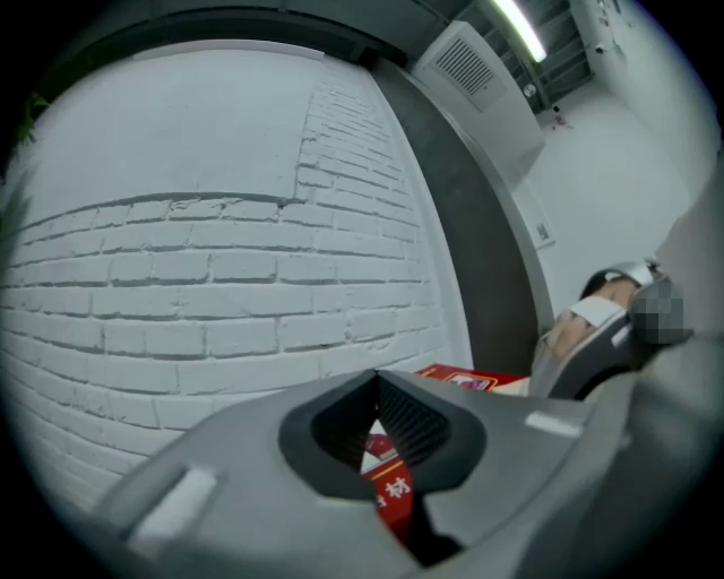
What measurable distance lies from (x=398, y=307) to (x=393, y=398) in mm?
328

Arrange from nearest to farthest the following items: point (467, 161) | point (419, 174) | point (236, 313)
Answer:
point (236, 313)
point (467, 161)
point (419, 174)

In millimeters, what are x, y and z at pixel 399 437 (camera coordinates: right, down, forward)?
(18, 82, 74)

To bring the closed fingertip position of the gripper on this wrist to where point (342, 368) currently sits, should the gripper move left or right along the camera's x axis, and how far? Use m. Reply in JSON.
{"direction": "left", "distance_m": 0.056}

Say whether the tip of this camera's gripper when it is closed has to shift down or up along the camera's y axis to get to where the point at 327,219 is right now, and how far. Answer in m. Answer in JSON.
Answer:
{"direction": "up", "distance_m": 0.208}

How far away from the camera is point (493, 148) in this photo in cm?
168.2

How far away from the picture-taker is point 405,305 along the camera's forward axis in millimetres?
417

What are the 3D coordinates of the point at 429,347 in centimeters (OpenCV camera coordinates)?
(16.4, 16.1, 42.2)

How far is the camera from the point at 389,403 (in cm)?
8.7

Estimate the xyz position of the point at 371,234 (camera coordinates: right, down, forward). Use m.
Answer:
(0.011, -0.134, 0.423)

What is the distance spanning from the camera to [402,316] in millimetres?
405

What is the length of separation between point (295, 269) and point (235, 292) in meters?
0.12

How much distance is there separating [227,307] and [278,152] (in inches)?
15.81

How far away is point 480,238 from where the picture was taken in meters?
0.42

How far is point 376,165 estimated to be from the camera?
512 mm

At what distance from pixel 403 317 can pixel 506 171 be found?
119.13 inches

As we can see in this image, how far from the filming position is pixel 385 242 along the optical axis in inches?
17.23

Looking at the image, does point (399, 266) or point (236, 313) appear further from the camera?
point (399, 266)

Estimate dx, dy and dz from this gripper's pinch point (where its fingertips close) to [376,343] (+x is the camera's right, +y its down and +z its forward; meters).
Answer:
(0.011, 0.067, 0.244)

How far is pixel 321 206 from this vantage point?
0.37 meters

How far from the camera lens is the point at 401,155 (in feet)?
1.99

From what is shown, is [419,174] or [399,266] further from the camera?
[419,174]

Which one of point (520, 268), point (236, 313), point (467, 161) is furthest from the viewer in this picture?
point (467, 161)

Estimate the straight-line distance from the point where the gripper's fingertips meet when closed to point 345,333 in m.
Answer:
0.23

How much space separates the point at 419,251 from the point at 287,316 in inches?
15.52

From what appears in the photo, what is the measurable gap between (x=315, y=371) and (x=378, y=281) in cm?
23.6

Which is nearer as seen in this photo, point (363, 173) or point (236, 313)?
point (236, 313)
